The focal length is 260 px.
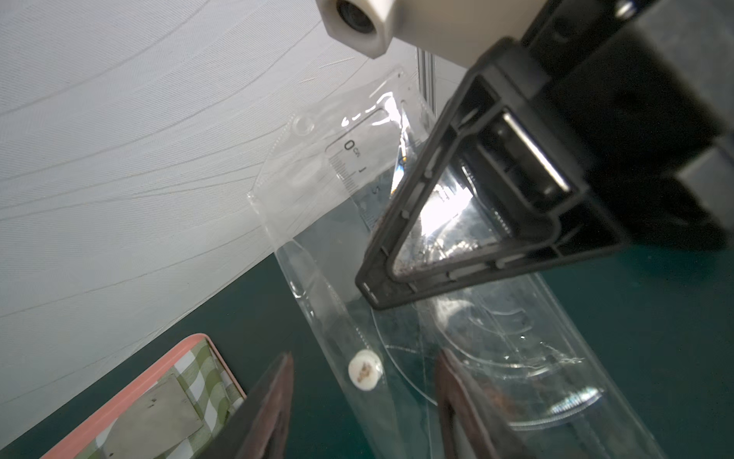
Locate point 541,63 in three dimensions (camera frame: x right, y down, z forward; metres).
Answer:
(0.051, -0.045, 0.076)

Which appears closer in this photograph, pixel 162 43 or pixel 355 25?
pixel 355 25

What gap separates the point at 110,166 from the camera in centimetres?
32.5

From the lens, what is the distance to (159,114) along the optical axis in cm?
34.3

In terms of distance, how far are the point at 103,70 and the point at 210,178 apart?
0.531ft

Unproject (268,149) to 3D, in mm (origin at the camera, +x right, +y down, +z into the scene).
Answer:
(-179, -136, 466)

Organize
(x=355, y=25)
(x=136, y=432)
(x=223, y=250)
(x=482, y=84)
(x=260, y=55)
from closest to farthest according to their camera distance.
(x=482, y=84) → (x=355, y=25) → (x=136, y=432) → (x=260, y=55) → (x=223, y=250)

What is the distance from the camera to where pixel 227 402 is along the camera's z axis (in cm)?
31.1

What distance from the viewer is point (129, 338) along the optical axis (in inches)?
15.56

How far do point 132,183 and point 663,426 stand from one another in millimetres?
638

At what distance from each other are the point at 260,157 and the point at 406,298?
443mm

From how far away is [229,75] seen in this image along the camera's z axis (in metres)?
0.39

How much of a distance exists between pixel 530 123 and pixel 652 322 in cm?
39.1

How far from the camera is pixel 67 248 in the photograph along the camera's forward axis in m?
0.32

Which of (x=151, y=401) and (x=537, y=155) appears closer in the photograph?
(x=537, y=155)

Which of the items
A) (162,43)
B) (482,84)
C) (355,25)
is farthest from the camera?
(162,43)

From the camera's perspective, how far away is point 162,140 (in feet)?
1.16

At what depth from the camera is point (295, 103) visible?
1.565ft

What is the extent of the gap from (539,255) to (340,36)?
108 millimetres

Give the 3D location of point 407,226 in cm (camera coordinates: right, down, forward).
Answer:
(1.4, -0.1, 9.2)

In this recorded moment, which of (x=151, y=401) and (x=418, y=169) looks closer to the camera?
(x=418, y=169)

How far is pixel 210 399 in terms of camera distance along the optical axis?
0.32 meters
